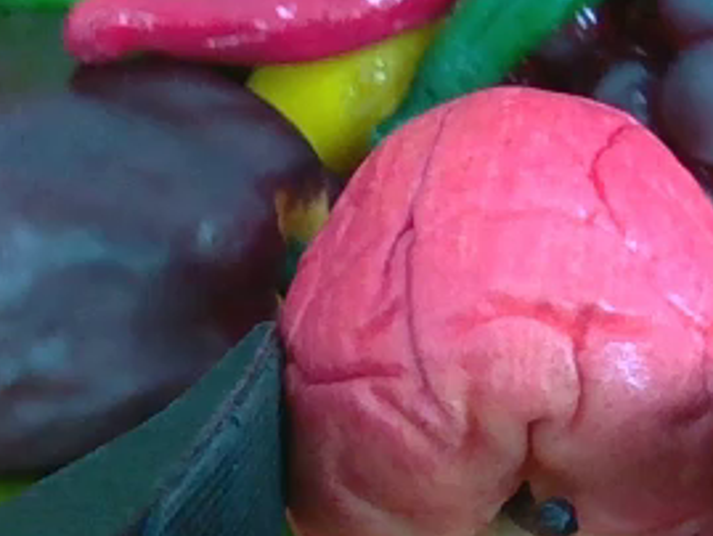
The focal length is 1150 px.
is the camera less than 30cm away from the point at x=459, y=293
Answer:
Yes
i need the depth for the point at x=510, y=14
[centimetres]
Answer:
18.6cm
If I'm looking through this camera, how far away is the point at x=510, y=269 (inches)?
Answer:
4.8in
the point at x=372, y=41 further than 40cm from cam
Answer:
No
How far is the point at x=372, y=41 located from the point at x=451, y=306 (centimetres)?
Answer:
8.9cm
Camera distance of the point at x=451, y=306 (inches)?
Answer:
4.8in
